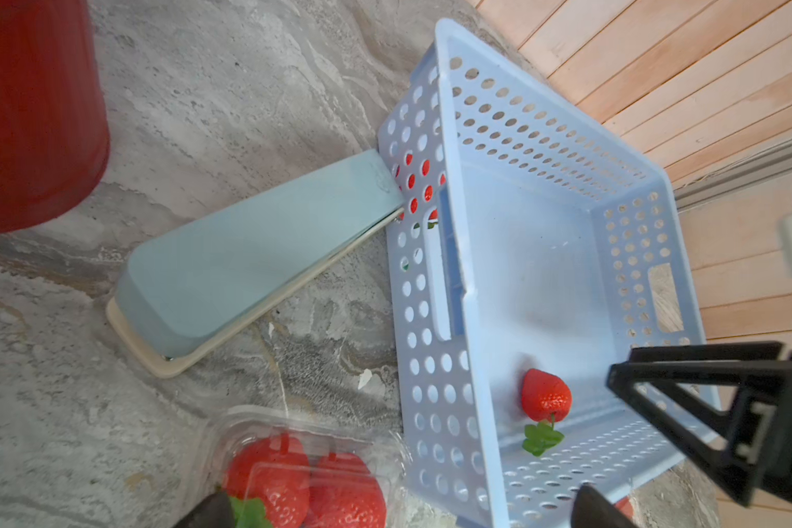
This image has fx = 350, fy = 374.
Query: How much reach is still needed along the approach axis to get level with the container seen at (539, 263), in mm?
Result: Approximately 259 millimetres.
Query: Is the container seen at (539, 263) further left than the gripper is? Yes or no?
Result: No.
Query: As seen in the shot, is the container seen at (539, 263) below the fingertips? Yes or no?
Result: No.
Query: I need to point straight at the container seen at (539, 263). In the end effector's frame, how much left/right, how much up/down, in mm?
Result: Right by 136 millimetres / down by 31 millimetres.
